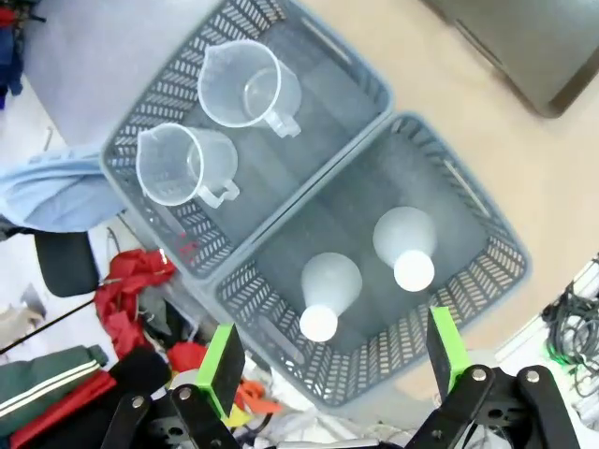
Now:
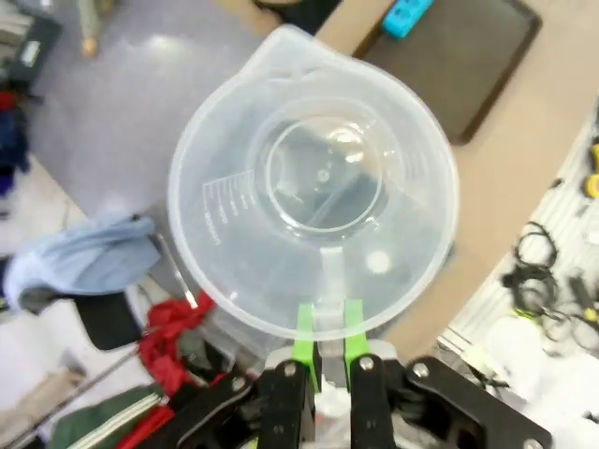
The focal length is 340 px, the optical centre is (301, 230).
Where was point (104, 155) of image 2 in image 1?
[95, 80]
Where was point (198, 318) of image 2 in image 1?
[166, 275]
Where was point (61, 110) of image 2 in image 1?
[62, 29]
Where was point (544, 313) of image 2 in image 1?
[581, 361]
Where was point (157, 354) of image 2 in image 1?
[114, 308]
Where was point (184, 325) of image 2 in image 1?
[148, 281]
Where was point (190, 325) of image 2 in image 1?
[155, 282]
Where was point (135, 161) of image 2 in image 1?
[126, 90]
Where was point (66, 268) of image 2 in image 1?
[22, 199]
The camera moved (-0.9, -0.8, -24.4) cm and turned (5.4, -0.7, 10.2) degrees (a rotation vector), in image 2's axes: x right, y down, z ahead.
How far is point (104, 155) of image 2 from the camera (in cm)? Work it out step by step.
Same point in image 1: (95, 80)
Lens distortion: too large to triangulate
Depth ≈ 180.6 cm
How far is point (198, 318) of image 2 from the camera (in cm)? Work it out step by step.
Same point in image 1: (166, 275)
Lens distortion: too large to triangulate
Depth ≈ 174.4 cm
